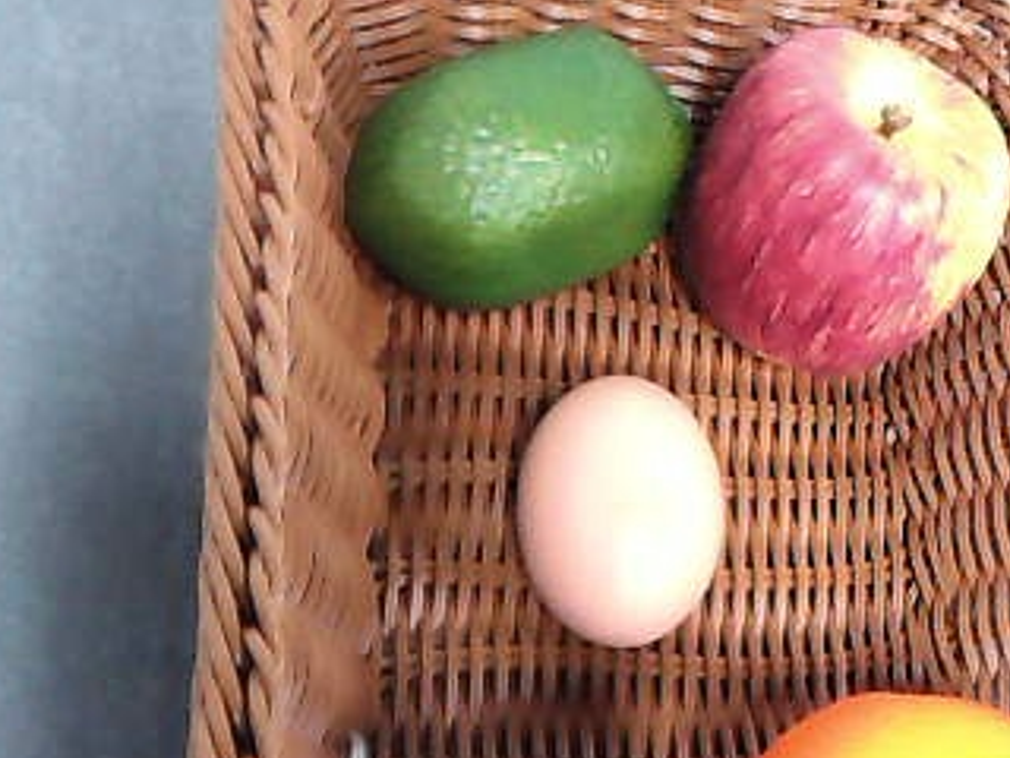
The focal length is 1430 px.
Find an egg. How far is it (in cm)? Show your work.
Pixel: (617, 484)
Opposite edges: (621, 377), (621, 645)
Size in pixels = 645 - 377 = 268 px
Actual size: about 5.8 cm
Depth = focal length * actual size / size in pixels = 1430 * 5.8 / 268 = 30.9 cm
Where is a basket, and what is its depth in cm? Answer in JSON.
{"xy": [948, 525], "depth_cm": 34.6}
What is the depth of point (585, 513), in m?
0.290
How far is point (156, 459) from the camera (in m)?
0.310
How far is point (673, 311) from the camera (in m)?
0.356
